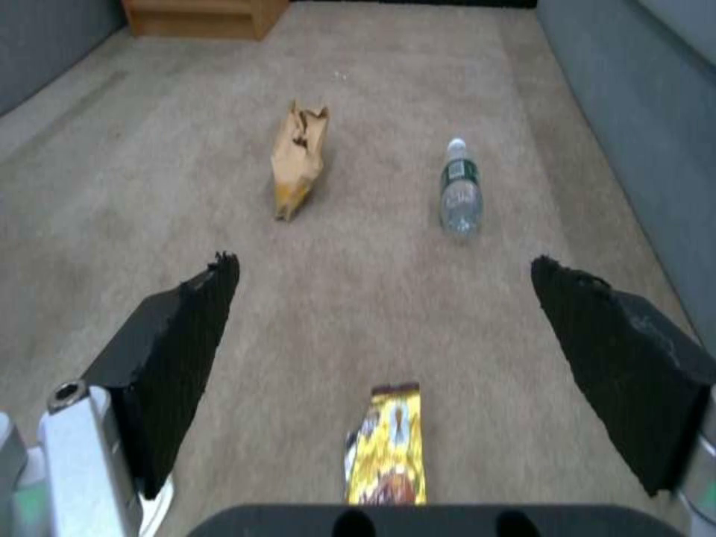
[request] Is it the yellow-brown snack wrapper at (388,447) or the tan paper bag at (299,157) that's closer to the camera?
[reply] The yellow-brown snack wrapper
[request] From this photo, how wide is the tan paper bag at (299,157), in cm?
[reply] 8.0 centimeters
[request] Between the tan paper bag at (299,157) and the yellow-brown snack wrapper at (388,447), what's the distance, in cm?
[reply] 36.5 centimeters
